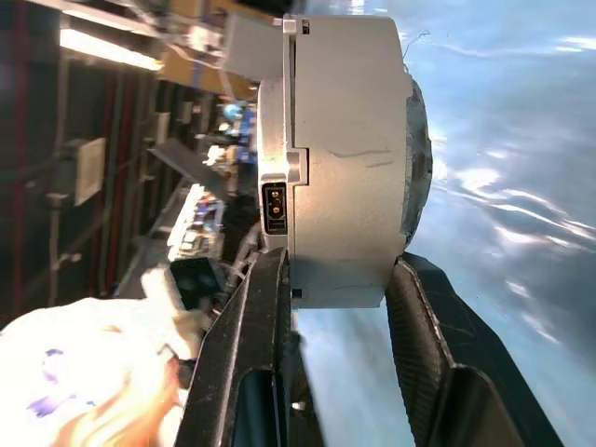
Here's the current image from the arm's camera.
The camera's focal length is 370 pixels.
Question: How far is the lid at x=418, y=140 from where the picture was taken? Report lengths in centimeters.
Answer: 8.3 centimeters.

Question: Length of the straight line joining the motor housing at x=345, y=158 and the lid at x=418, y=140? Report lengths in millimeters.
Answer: 17 millimeters.

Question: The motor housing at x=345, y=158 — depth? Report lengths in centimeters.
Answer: 8.2 centimeters.

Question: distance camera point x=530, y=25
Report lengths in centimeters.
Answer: 17.3 centimeters.

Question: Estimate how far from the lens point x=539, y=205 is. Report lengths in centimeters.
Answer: 14.9 centimeters.

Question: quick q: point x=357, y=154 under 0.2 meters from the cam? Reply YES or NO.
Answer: YES.

